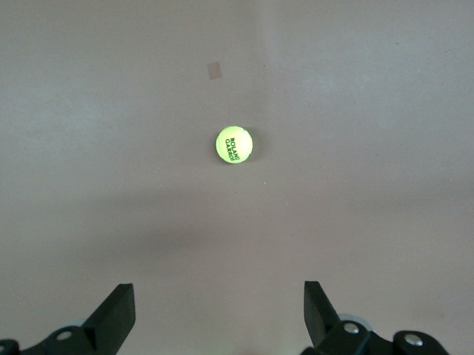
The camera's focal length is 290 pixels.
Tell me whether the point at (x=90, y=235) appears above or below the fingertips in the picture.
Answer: above
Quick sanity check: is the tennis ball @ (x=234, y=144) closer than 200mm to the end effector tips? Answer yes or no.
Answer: no
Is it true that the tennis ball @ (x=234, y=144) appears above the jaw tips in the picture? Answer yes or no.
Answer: yes
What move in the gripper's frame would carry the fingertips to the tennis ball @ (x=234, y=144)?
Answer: right 1mm, up 96mm and forward 367mm
